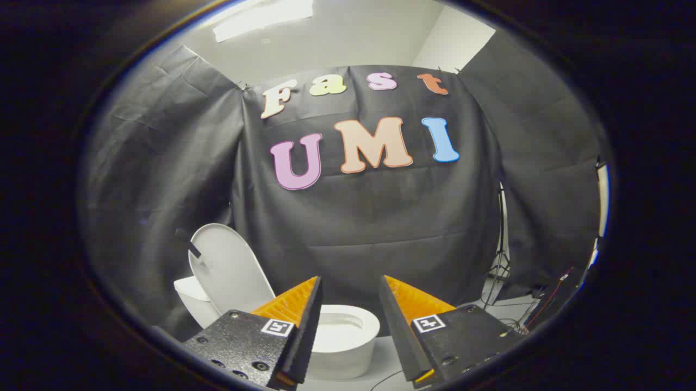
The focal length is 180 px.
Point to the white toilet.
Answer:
(348,339)

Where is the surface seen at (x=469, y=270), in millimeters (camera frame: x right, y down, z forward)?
(663, 468, 748)

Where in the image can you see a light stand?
(501, 254)

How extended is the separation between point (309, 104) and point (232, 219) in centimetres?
86.6

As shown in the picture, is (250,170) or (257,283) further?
(250,170)

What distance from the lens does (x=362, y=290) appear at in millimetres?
737

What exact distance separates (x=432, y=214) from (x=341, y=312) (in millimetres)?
646

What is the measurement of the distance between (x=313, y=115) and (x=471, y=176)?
965 mm

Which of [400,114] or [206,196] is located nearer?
[206,196]

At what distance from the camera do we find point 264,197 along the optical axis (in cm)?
84.4

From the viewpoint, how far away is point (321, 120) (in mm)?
866

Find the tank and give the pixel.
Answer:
[190, 298]

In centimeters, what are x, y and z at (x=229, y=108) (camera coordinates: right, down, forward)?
(-83.1, -69.6, 78.4)

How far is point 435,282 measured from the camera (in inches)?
28.70

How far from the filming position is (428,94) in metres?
0.924

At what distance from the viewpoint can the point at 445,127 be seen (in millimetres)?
864

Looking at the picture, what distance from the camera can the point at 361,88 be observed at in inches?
35.85

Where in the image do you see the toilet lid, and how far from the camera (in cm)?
(228, 269), 45.2 cm

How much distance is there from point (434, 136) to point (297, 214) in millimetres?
879

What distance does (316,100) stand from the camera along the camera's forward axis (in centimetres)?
88.9

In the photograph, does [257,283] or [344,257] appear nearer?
[257,283]
